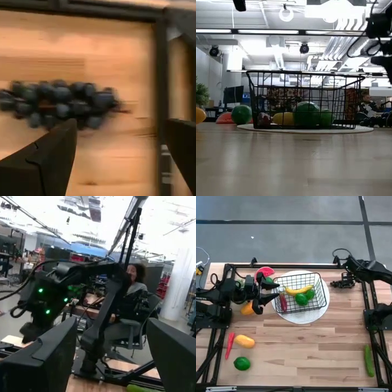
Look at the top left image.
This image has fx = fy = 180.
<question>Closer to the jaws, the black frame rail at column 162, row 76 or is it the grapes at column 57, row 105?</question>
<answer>the grapes</answer>
